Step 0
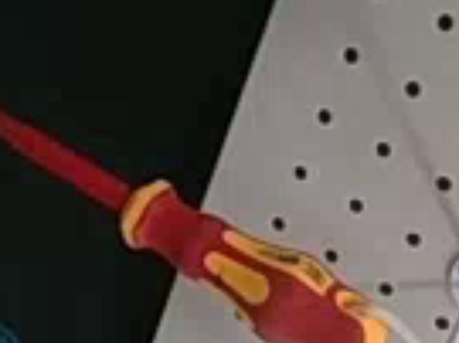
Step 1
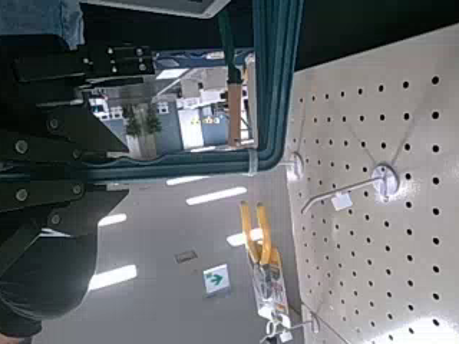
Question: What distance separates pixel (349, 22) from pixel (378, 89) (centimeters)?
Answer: 10.1 cm

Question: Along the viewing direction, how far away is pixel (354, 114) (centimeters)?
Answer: 34.0 cm

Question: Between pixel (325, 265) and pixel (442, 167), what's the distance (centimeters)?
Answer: 25.7 cm

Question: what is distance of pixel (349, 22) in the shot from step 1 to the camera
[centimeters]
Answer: 34.8 cm

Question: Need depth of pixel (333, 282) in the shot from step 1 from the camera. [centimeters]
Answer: 44.6 cm

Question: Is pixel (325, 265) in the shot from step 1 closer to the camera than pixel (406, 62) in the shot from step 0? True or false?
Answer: False

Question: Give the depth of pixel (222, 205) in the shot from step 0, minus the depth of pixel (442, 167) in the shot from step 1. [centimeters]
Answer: 10.3 cm

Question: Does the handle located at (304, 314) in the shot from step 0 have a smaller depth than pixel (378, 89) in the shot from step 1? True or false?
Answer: True

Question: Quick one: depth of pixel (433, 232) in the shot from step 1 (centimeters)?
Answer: 27.1 cm

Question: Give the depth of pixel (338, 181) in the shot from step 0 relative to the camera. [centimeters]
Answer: 32.0 cm

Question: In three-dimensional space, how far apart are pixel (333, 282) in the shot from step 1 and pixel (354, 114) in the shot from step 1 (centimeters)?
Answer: 25.4 cm

